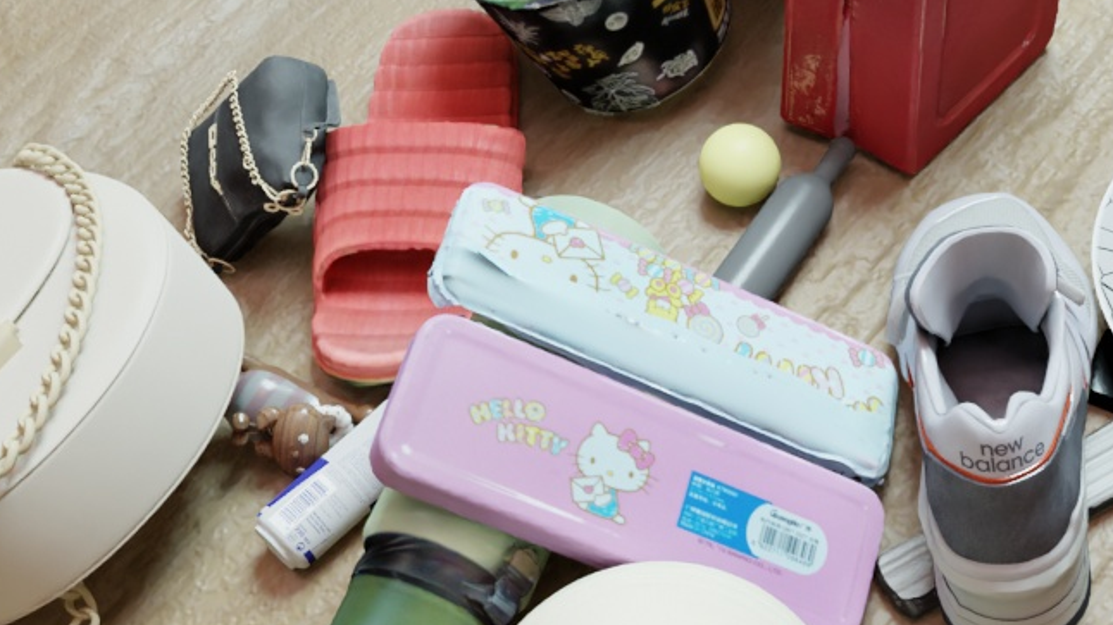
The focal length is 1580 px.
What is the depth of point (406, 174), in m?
0.754
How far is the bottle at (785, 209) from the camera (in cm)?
75.6
